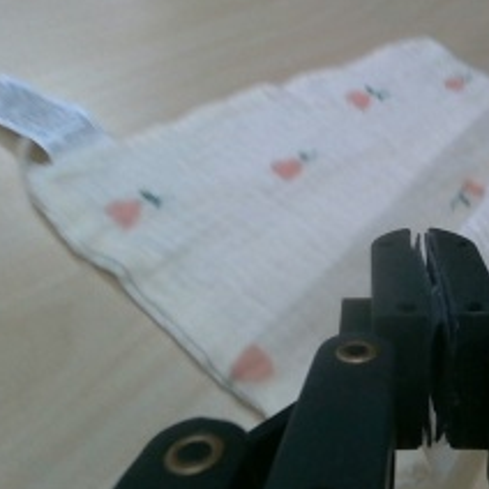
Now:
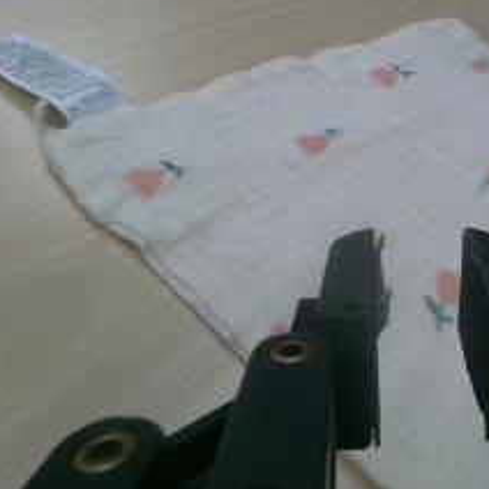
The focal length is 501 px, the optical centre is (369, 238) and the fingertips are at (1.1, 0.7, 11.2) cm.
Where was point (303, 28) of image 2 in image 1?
[282, 55]
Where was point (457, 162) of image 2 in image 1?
[429, 181]
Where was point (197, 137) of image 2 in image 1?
[175, 167]
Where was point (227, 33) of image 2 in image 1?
[206, 63]
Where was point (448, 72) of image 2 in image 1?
[422, 92]
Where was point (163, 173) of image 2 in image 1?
[142, 204]
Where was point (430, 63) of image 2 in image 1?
[404, 84]
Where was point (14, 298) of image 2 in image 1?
[1, 333]
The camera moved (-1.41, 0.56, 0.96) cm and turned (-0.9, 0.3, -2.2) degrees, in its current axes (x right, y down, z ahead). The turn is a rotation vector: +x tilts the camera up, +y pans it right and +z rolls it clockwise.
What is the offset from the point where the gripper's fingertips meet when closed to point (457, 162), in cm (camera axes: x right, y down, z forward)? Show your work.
In image 1: (429, 181)
Lens distortion: small
With the camera's turn undone = (429, 181) rotated by (0.9, -0.3, 2.2) degrees = (429, 175)
Parallax in x = 429 - 457 = -28 px
Pixels from centre = 429 - 369 = 60 px
Depth = (focal length * move right - pixels from centre * move ahead) / parallax = (501 * (-1.41) - 60 * 0.96) / (-28) = (-706.41 - 57.6) / (-28) = -764.01 / (-28) = 27.3 cm
Right of the camera = (x - centre x) * depth / focal length = (457 - 369) * 27.3 / 501 = 4.8 cm
Down from the camera = (y - centre y) * depth / focal length = (162 - 238) * 27.3 / 501 = -4.1 cm
Offset = (right, down, depth) - fingertips = (4.8, -4.1, 27.3) - (1.1, 0.7, 11.2) = (3.7, -4.8, 16.1) cm
Between the fingers? no
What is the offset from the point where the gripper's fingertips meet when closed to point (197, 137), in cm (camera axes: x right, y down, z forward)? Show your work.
In image 1: (175, 167)
Lens distortion: small
With the camera's turn undone = (175, 167) rotated by (0.9, -0.3, 2.2) degrees = (175, 151)
Parallax in x = 175 - 197 = -22 px
Pixels from centre = 175 - 369 = -194 px
Depth = (focal length * move right - pixels from centre * move ahead) / parallax = (501 * (-1.41) - (-194) * 0.96) / (-22) = (-706.41 - (-186.24)) / (-22) = -520.17 / (-22) = 23.6 cm
Right of the camera = (x - centre x) * depth / focal length = (197 - 369) * 23.6 / 501 = -8.1 cm
Down from the camera = (y - centre y) * depth / focal length = (137 - 238) * 23.6 / 501 = -4.8 cm
Offset = (right, down, depth) - fingertips = (-8.1, -4.8, 23.6) - (1.1, 0.7, 11.2) = (-9.2, -5.5, 12.4) cm
Between the fingers? no
